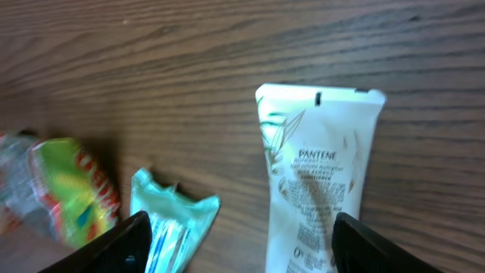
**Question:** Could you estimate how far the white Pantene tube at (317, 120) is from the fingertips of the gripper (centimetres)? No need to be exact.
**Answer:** About 8 cm.

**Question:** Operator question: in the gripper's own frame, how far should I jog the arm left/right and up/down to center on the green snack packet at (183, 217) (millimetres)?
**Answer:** 47 mm to the left / 71 mm down.

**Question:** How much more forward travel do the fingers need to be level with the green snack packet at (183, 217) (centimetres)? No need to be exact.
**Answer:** About 8 cm.

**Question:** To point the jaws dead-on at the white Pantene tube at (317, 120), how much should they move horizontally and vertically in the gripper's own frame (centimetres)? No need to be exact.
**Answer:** 4 cm to the right / 2 cm up.

